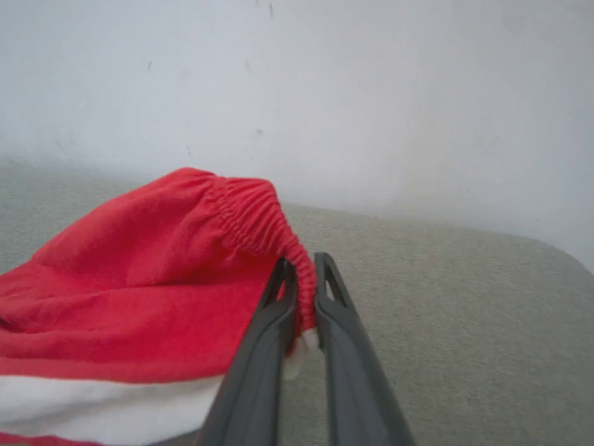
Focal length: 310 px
distance from camera to the surface at (575, 143)?
(A) 18.1 cm
(B) 36.2 cm
(B)
What distance separates the surface at (460, 342) from the surface at (378, 153)?
(A) 27.3 cm
(B) 54.5 cm
(A)
Depth reading at the surface at (416, 130)?
(A) 82.5 cm
(B) 39.8 cm
(B)
Depth reading at the surface at (289, 75)?
(A) 38.9 cm
(B) 24.2 cm
(A)
Please report the distance between the lens and the surface at (378, 153).
(A) 9.3 cm
(B) 93.8 cm
(C) 20.1 cm
(D) 43.4 cm
(D)
